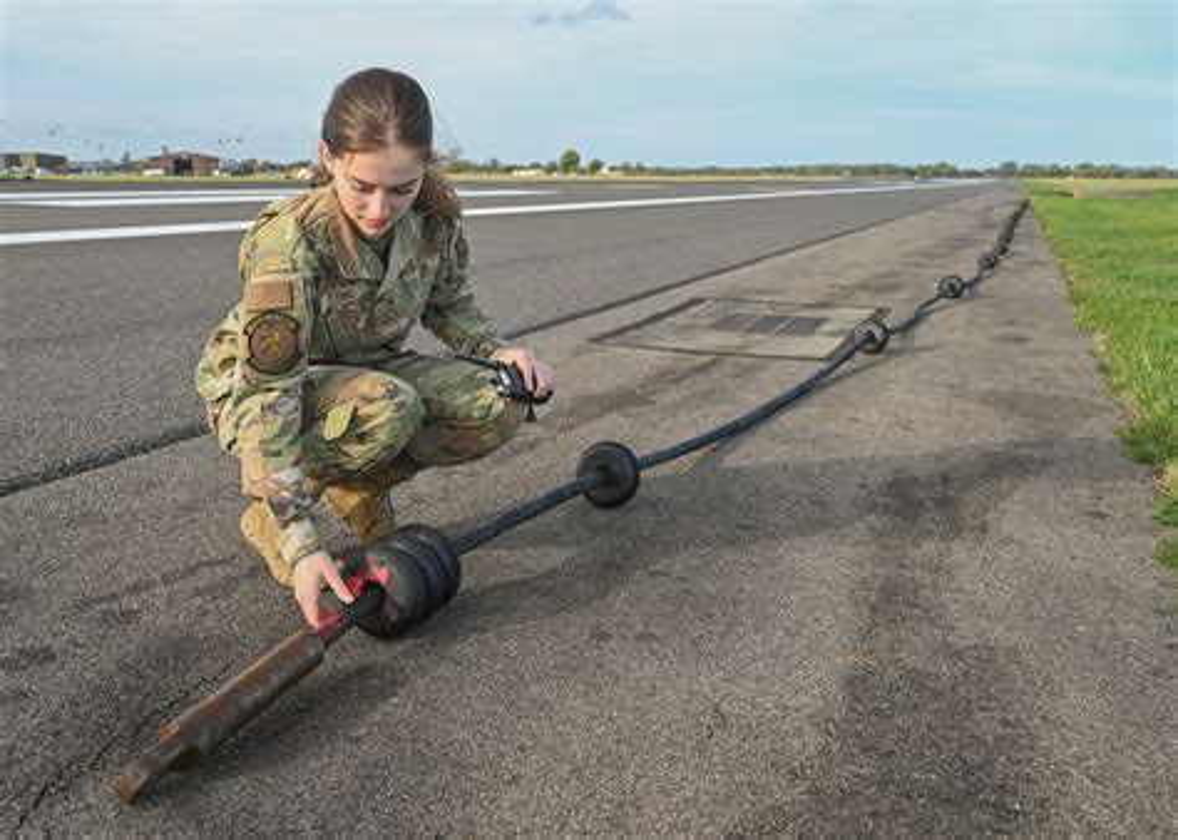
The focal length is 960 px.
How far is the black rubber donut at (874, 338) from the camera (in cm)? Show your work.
Endpoints: (873, 318), (873, 354)
Physical span ≈ 22.5 cm
Span in pixels = 354 - 318 = 36 px
Depth = focal length · physical span / span in pixels = 960 · 22.5 / 36 = 600.0 cm
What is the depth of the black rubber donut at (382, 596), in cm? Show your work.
Endpoints: (385, 542), (385, 639)
Physical span ≈ 22.6 cm
Span in pixels = 639 - 542 = 97 px
Depth = focal length · physical span / span in pixels = 960 · 22.6 / 97 = 223.7 cm
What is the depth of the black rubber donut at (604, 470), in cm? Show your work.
Endpoints: (608, 440), (608, 509)
Physical span ≈ 23.0 cm
Span in pixels = 509 - 440 = 69 px
Depth = focal length · physical span / span in pixels = 960 · 23.0 / 69 = 320.0 cm
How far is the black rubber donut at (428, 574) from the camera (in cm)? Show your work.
Endpoints: (402, 528), (440, 609)
Physical span ≈ 21.3 cm
Span in pixels = √((440 - 402)² + (609 - 528)²) = 89 px
Depth = focal length · physical span / span in pixels = 960 · 21.3 / 89 = 229.8 cm
